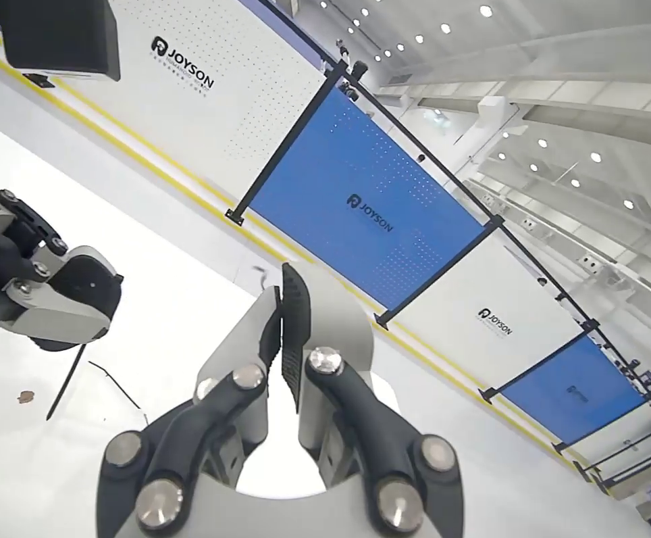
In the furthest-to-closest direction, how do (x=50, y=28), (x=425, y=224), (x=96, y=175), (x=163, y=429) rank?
(x=425, y=224), (x=96, y=175), (x=50, y=28), (x=163, y=429)

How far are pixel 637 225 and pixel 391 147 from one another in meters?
4.864

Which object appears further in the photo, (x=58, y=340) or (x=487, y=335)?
(x=487, y=335)

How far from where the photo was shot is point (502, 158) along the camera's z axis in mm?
5898

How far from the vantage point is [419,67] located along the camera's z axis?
19.350ft

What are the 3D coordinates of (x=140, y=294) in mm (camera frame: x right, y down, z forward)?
(-258, 38, 429)

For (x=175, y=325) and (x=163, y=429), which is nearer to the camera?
(x=163, y=429)

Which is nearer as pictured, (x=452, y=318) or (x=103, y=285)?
(x=103, y=285)

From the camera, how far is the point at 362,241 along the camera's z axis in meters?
2.329

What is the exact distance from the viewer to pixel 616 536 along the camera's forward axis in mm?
2864

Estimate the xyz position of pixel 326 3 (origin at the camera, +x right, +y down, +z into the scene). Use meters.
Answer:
(0.019, -4.542, 5.394)

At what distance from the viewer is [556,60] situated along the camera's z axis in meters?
4.003

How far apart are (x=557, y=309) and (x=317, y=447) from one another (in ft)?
10.668

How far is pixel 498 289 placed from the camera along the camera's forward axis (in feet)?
8.764

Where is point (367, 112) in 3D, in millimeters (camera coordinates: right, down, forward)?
(231, -894, 1890)

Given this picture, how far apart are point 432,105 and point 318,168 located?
4801 millimetres

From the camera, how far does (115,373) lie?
33.0 cm

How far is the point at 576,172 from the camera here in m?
5.033

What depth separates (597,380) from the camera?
306.7cm

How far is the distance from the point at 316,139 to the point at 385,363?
1.542 meters

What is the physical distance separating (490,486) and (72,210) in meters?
2.600

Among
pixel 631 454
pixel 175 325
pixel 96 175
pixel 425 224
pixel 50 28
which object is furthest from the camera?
pixel 631 454

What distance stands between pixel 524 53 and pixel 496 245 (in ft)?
11.835
